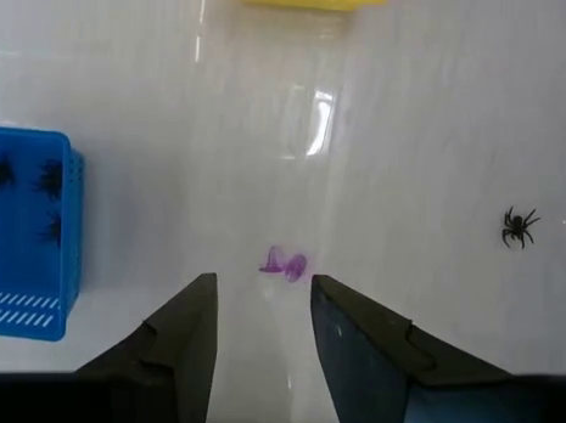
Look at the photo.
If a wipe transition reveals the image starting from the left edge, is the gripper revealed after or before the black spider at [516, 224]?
before
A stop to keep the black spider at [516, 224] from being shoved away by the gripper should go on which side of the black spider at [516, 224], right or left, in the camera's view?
right
